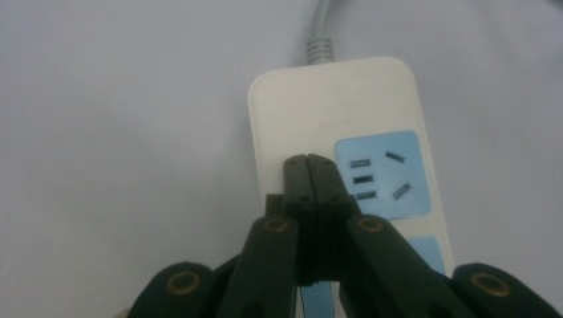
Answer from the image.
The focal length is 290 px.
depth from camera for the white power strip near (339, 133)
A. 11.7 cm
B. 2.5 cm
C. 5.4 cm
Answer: A. 11.7 cm
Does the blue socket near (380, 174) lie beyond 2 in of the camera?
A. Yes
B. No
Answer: A. Yes
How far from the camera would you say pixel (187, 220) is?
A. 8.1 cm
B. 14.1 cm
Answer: B. 14.1 cm
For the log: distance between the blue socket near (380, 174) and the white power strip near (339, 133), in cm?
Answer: 2.3 cm
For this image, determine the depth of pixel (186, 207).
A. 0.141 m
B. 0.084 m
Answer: A. 0.141 m
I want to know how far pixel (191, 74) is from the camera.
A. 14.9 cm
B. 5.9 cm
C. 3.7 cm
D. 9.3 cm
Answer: A. 14.9 cm
